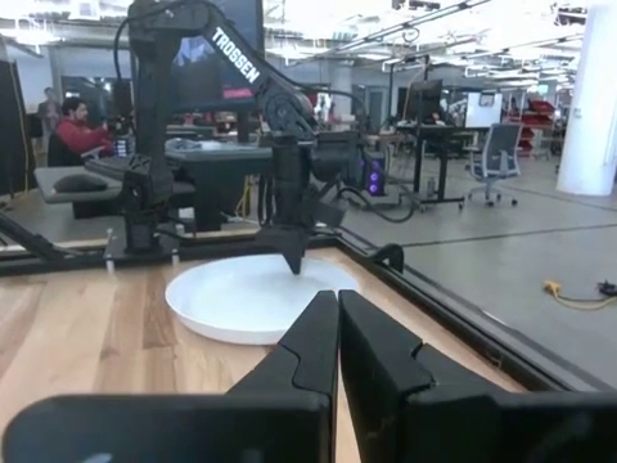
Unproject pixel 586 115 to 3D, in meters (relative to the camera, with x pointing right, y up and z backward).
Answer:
(3.077, 1.289, -4.689)

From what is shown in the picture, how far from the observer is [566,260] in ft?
10.91

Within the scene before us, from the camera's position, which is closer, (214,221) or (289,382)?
(289,382)

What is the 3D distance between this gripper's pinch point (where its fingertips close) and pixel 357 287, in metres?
0.53

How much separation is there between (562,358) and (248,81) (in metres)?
2.12

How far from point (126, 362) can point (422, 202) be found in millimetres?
4558

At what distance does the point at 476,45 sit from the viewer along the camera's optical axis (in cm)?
523.7

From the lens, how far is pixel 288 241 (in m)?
0.60

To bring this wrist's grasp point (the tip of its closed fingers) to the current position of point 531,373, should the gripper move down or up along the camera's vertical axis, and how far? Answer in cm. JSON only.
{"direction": "down", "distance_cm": 11.8}

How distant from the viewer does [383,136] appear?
457.5 cm

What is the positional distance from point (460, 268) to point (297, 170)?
2.80m

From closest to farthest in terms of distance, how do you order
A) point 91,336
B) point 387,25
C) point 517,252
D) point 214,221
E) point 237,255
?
point 91,336, point 237,255, point 214,221, point 517,252, point 387,25

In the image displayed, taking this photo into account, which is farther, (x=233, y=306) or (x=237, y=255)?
(x=237, y=255)

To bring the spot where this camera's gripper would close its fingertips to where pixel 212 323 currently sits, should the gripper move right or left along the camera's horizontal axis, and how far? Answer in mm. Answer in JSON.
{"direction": "left", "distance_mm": 127}

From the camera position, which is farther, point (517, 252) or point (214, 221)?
point (517, 252)

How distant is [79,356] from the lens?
1.448 feet

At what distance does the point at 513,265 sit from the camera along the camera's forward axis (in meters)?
3.21

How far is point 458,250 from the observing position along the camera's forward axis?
351.7 cm

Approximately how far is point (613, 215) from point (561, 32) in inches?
90.46

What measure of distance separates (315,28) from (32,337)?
17.268ft

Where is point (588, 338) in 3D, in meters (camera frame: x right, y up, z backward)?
(1.471, -0.565, -2.223)

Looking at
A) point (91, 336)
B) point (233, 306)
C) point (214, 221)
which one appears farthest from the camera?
point (214, 221)

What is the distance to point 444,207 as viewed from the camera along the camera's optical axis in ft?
15.93

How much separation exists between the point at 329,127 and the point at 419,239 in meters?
3.20

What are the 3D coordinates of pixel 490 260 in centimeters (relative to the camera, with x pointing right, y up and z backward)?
(141.6, -22.5, -329.7)

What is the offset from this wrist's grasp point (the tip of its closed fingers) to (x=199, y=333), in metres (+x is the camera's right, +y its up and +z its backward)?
(-0.138, -0.103, -0.386)

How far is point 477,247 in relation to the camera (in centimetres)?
360.2
